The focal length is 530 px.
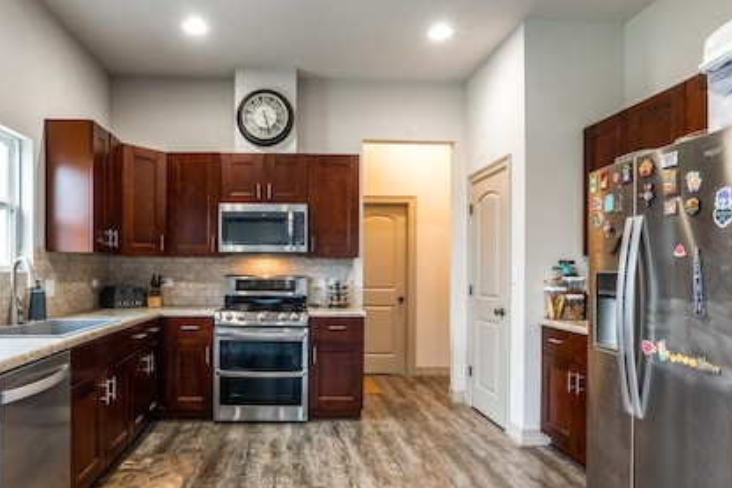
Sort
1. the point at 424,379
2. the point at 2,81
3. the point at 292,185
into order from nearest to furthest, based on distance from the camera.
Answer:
1. the point at 2,81
2. the point at 292,185
3. the point at 424,379

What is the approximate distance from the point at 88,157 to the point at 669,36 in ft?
12.8

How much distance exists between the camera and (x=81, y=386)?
2.47m

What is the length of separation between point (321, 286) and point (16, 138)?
2735 millimetres

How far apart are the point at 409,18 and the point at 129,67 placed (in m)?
2.50

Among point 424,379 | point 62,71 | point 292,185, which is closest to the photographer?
point 62,71

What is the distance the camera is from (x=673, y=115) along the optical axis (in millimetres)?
3168

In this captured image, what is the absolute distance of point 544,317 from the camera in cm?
387

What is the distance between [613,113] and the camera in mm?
4108

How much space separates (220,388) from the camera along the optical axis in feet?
13.3

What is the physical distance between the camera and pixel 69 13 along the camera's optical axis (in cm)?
356

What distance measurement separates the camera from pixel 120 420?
3.08 meters

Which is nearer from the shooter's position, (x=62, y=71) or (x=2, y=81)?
(x=2, y=81)

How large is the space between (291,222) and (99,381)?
2179 millimetres

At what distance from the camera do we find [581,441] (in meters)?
3.36

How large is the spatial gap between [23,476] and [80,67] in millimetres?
3294

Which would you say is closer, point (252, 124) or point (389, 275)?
point (252, 124)

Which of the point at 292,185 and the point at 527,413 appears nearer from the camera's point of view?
the point at 527,413

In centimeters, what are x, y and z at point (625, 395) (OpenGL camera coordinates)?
(114, -68, -248)

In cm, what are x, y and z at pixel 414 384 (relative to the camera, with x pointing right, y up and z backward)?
(50, -154, -576)

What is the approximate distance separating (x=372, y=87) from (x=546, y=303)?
102 inches

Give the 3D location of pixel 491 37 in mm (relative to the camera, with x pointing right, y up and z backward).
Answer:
(932, 1562, -4302)

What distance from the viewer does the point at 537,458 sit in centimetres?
357
